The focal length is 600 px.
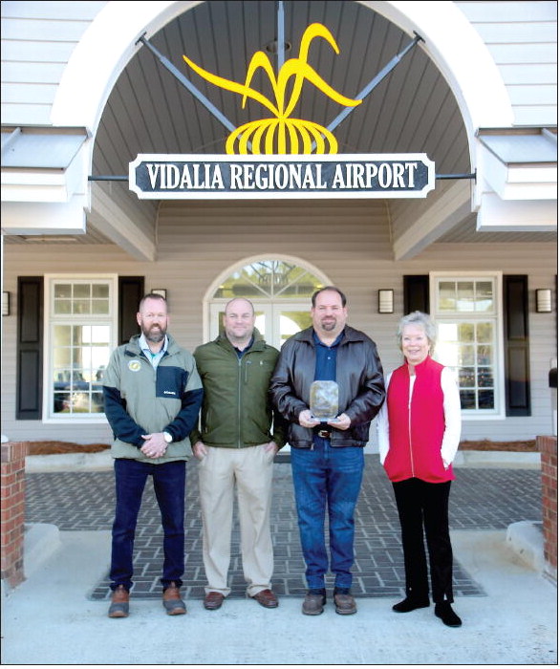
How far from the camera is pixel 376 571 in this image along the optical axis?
4.07 m

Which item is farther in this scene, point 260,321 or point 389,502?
point 260,321

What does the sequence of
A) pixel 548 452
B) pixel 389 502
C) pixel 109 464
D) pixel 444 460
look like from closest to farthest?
pixel 444 460
pixel 548 452
pixel 389 502
pixel 109 464

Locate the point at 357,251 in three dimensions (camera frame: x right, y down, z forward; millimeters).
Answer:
(1121, -1190, 8625)

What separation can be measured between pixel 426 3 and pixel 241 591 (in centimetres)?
408

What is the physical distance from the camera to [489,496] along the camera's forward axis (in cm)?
621

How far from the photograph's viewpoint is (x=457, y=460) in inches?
303

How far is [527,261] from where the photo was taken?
28.2 feet

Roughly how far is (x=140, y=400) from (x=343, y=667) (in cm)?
172

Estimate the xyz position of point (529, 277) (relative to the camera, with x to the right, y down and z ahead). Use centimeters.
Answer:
(359, -82, 862)

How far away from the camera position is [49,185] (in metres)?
3.71

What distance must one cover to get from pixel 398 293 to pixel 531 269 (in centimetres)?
194

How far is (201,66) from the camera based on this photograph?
20.0 feet

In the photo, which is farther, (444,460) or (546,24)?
(546,24)

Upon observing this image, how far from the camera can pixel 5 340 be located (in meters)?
8.49

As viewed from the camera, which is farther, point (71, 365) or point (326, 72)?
point (71, 365)

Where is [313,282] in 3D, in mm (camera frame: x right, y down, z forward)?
(493, -756, 8703)

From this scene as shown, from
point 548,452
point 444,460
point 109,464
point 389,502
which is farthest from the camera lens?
point 109,464

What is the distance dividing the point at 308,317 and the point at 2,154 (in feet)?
18.0

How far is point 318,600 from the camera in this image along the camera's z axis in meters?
3.37

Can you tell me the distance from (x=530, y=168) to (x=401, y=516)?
91.4 inches

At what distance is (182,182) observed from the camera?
387 cm

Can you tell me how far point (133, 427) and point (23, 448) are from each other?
3.98 feet
